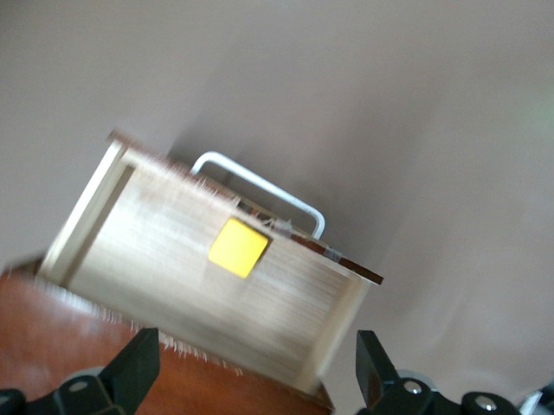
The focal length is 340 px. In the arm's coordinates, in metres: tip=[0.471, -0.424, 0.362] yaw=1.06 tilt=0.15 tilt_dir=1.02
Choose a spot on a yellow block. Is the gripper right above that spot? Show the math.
Yellow block: pixel (239, 245)
Going straight down, the gripper lands at: (242, 247)
Gap right in the image ≈ -0.003 m
Gap up in the image ≈ 0.002 m
Image right, in the arm's axes = (cos(yaw), sin(yaw)) = (cos(1.06), sin(1.06)) = (0.489, 0.872)
Image up, in the arm's axes = (-sin(yaw), cos(yaw)) = (-0.872, 0.489)
Move = gap right * image right + gap up * image up = -0.003 * (0.489, 0.872) + 0.002 * (-0.872, 0.489) = (-0.003, -0.002) m
Target = tip + move = (0.471, -0.424) + (-0.003, -0.002) = (0.468, -0.426) m
Length of the move = sqrt((-0.003)^2 + (-0.002)^2) = 0.004 m
Lined up (within 0.02 m)? 0.004 < 0.02, so yes
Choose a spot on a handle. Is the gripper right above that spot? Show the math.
Handle: pixel (214, 157)
Going straight down, the gripper lands at: (242, 247)
Gap right in the image ≈ -0.034 m
Gap up in the image ≈ 0.113 m
Image right, in the arm's axes = (cos(yaw), sin(yaw)) = (cos(1.06), sin(1.06)) = (0.489, 0.872)
Image up, in the arm's axes = (-sin(yaw), cos(yaw)) = (-0.872, 0.489)
Move = gap right * image right + gap up * image up = -0.034 * (0.489, 0.872) + 0.113 * (-0.872, 0.489) = (-0.115, 0.026) m
Target = tip + move = (0.471, -0.424) + (-0.115, 0.026) = (0.356, -0.398) m
Length of the move = sqrt((-0.115)^2 + 0.026^2) = 0.118 m
Lined up (within 0.02 m)? 0.118 >= 0.02, so no
